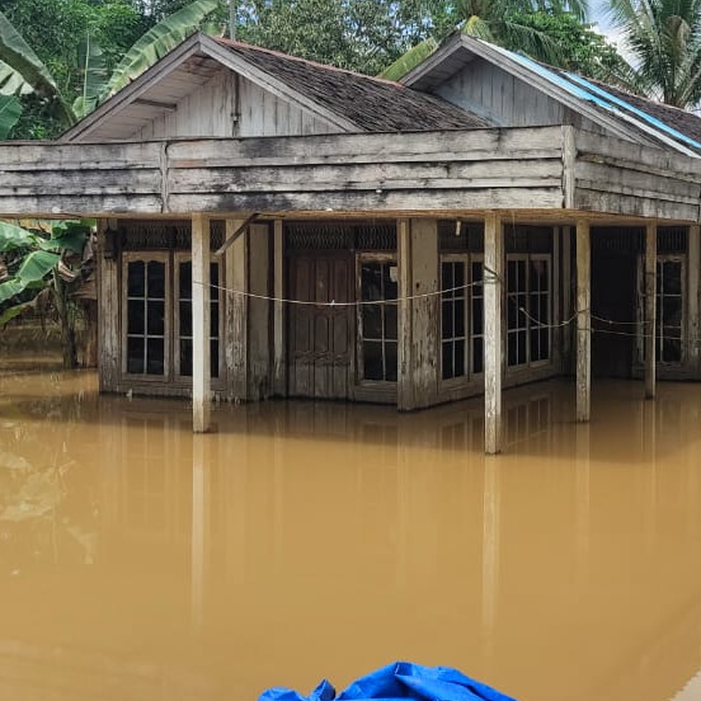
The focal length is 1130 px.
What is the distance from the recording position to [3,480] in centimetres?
1068

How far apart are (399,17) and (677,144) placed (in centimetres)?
1889

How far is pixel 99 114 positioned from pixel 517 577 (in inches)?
368

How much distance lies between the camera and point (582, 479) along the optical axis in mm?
10221

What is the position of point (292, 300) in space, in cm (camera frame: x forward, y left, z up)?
(1496, 75, 66)

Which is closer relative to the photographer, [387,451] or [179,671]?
[179,671]

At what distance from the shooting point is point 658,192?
38.9 ft

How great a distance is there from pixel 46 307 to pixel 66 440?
12269mm

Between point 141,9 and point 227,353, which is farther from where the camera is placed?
point 141,9

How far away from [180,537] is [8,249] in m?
12.2

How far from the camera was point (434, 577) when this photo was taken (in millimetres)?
7444

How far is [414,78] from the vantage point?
1650 centimetres

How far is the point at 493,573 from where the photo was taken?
750 cm

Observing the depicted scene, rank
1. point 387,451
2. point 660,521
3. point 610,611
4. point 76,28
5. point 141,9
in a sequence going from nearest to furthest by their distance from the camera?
point 610,611 < point 660,521 < point 387,451 < point 76,28 < point 141,9

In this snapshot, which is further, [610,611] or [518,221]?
[518,221]

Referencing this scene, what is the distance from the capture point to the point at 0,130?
17484 millimetres

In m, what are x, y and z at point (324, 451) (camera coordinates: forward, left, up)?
(11.75, 0.26, -1.03)

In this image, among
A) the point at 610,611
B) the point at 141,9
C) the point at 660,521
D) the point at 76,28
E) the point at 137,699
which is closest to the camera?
the point at 137,699

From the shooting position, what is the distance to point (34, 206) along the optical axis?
42.2 feet

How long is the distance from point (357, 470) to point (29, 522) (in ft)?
10.1

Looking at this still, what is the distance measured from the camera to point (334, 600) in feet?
22.9

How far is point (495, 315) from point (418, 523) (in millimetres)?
3027

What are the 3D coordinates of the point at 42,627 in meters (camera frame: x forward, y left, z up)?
(6.58, 1.72, -1.55)
